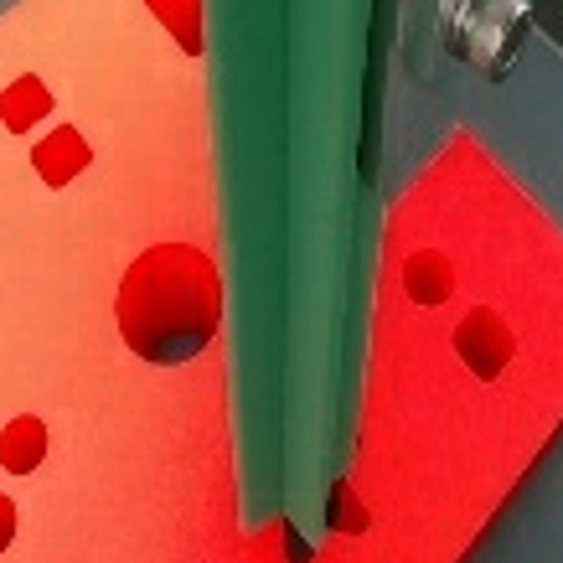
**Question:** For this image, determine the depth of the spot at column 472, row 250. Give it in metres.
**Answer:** About 0.281 metres

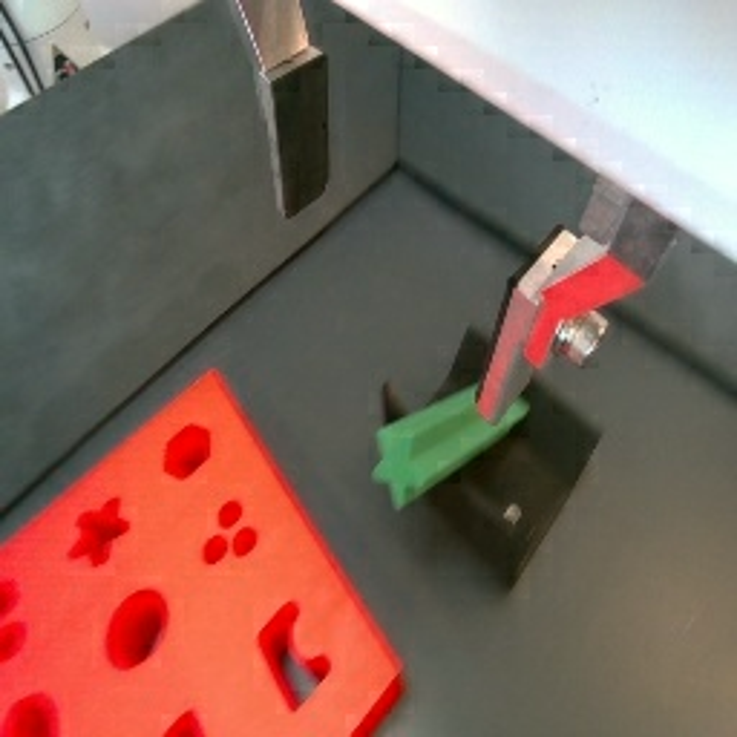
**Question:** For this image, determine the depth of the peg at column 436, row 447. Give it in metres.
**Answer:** About 0.266 metres

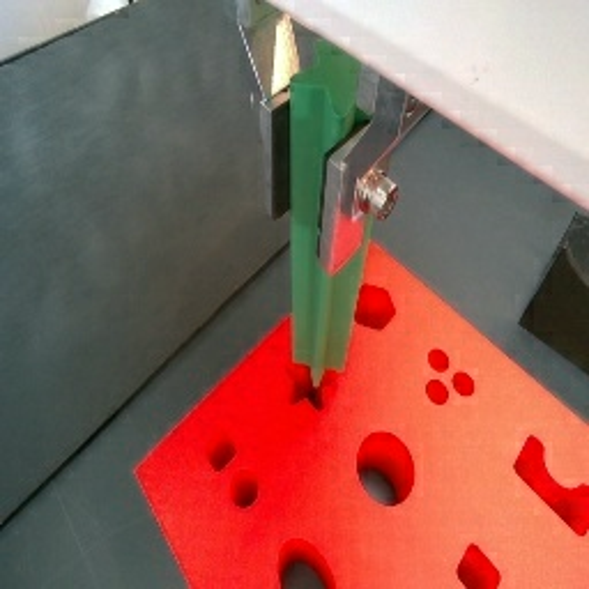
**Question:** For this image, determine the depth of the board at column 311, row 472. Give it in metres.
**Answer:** About 0.224 metres

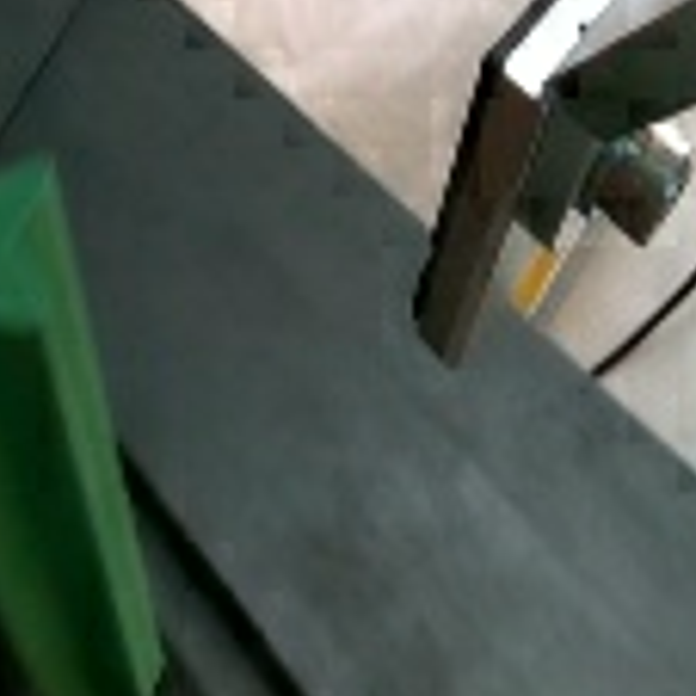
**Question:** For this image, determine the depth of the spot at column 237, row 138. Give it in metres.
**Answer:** About 0.541 metres

